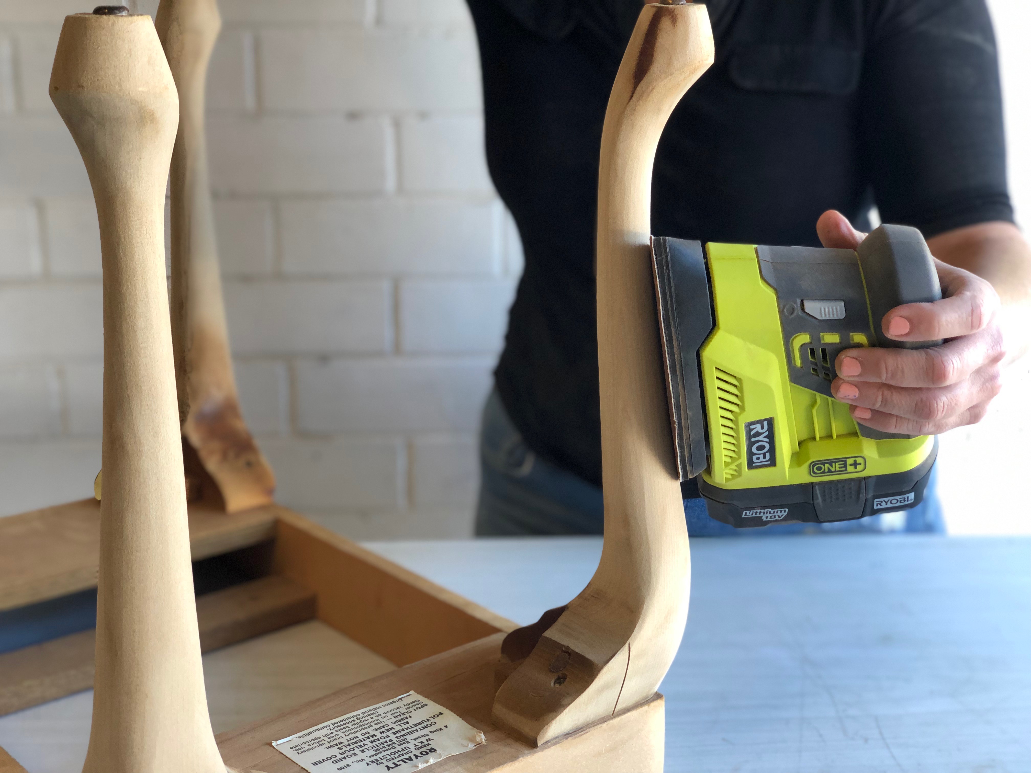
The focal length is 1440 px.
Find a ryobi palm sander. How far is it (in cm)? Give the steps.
Pixel: (786, 374)
Edge pixels: (767, 246), (806, 521)
Span in pixels = √((806 − 767)² + (521 − 246)²) = 278 px
Actual span ≈ 14.0 cm
Depth = focal length × actual span / span in pixels = 1440 × 14.0 / 278 = 72.5 cm
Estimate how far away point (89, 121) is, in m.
0.605
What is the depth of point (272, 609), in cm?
98.2
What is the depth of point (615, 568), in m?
0.758
